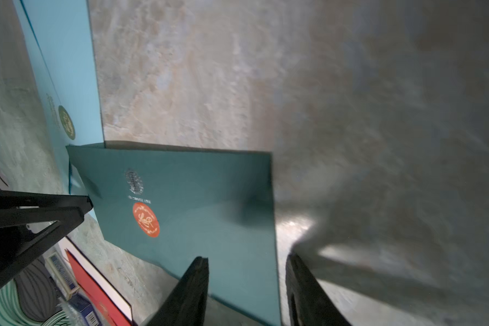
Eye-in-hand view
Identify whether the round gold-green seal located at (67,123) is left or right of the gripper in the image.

Looks like left.

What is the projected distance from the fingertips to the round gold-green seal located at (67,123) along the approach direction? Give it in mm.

Something like 106 millimetres.

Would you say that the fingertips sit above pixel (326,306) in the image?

Yes.

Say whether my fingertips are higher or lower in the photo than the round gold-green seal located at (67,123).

The fingertips are lower in the photo.

